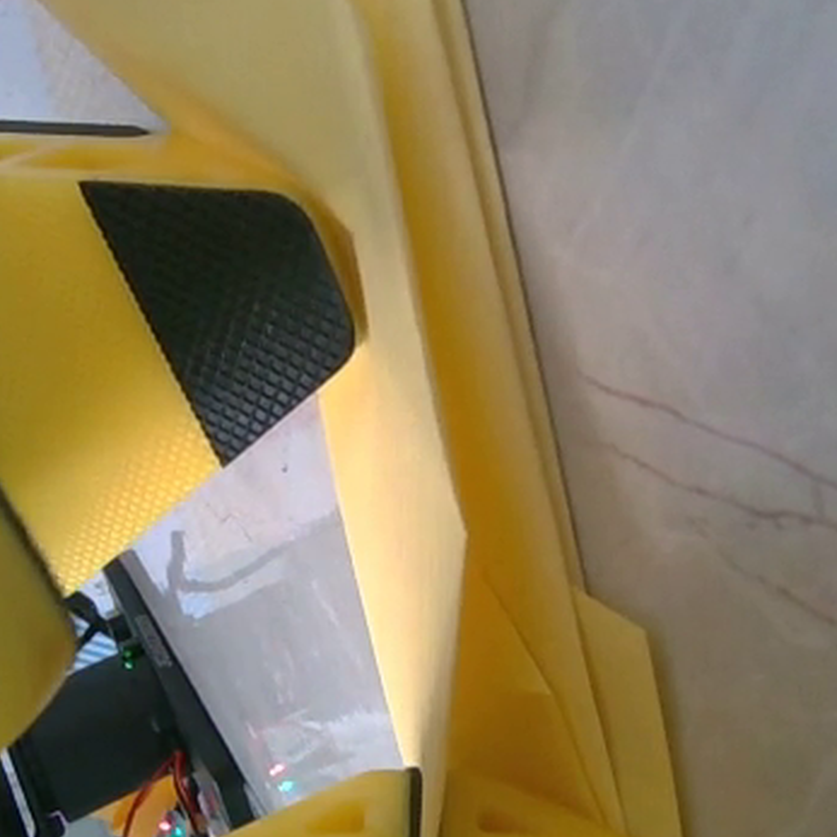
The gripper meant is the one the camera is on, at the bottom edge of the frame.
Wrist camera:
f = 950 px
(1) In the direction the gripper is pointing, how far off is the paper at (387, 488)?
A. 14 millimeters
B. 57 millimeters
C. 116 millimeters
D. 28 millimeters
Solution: A.
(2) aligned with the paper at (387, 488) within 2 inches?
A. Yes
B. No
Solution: A.
